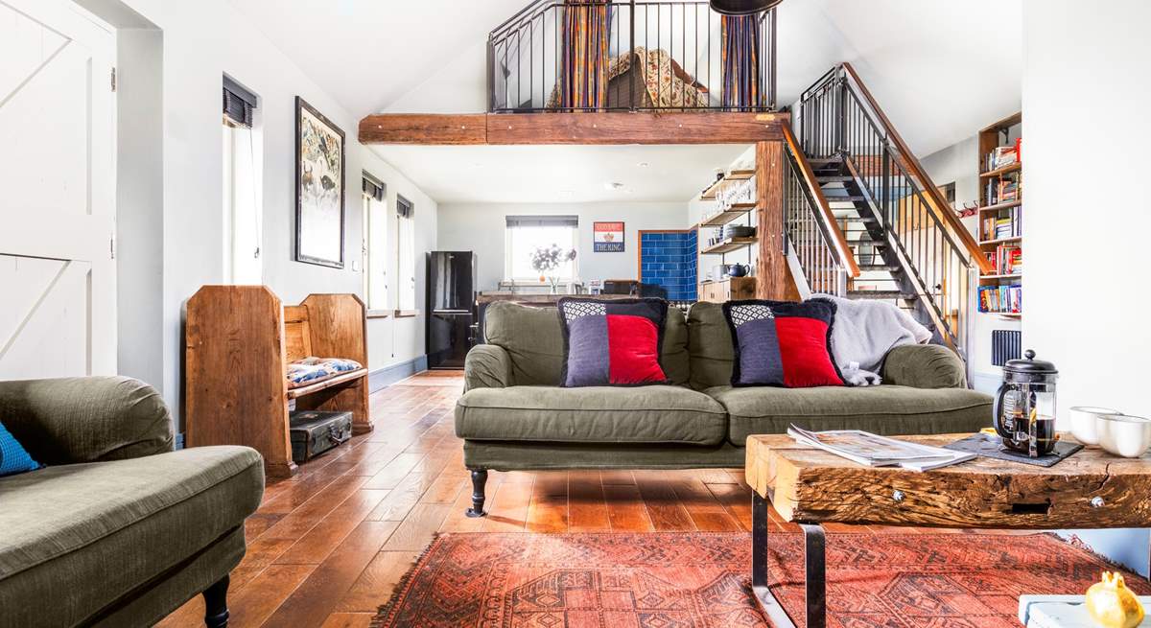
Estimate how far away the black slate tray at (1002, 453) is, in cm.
146.3
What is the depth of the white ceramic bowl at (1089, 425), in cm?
148.5
